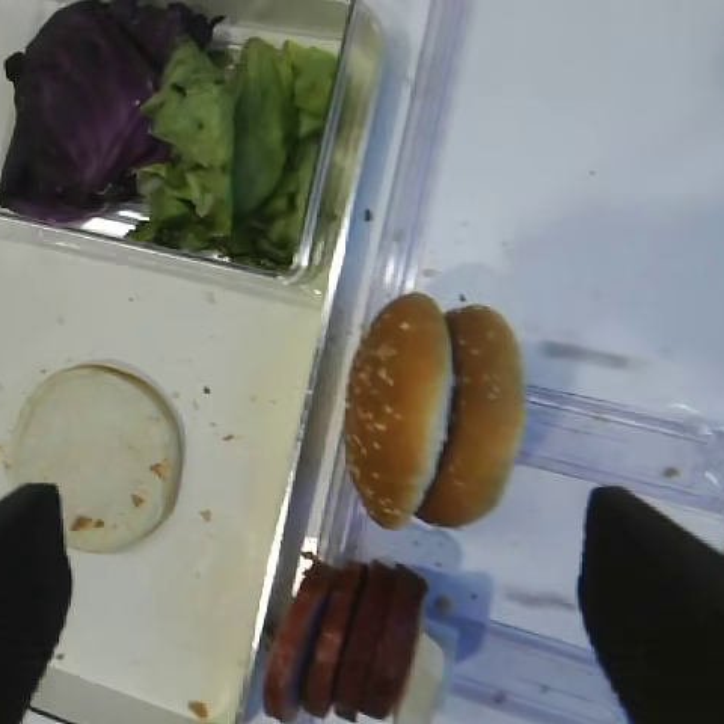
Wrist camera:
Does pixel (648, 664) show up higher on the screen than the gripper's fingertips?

No

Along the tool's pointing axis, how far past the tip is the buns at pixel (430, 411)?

12.9 cm

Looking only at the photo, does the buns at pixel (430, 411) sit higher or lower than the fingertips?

Higher

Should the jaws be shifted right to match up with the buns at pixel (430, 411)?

Yes

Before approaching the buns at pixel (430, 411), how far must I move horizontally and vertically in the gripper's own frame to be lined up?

Right 3.7 cm, then down 4.3 cm

